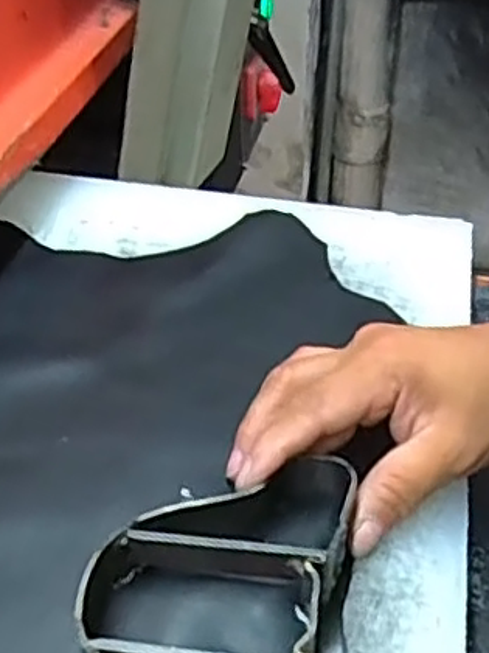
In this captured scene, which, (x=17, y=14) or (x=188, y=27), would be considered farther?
(x=188, y=27)

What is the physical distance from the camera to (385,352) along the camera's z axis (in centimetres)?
36.3

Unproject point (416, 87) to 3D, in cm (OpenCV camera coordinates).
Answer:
(37.8, -52.3, 186.8)

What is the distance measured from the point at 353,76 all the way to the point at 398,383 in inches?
60.51

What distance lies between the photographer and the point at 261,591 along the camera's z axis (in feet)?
1.115

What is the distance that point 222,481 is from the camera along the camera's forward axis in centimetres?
39.5

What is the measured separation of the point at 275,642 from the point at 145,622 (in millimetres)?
49

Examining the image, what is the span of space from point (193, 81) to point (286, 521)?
412 mm

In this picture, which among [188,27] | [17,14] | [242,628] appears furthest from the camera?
[188,27]

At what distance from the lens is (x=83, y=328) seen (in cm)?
48.0

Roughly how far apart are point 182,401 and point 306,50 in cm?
142.2

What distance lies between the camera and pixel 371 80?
1.799 metres

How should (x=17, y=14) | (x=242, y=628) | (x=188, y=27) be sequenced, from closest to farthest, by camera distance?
(x=242, y=628)
(x=17, y=14)
(x=188, y=27)

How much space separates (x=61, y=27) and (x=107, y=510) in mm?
357

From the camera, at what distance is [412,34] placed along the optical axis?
70.20 inches

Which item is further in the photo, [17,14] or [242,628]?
[17,14]

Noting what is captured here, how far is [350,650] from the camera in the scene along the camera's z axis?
33.5 cm

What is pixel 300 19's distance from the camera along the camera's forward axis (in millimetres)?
1648

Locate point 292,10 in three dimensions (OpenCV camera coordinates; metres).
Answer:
(0.094, -0.606, 1.642)

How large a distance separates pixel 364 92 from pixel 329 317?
1.421 metres

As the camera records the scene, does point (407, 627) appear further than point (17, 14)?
No

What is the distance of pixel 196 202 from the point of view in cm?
58.4

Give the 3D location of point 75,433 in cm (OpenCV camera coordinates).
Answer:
(-7.7, 4.8, 41.9)
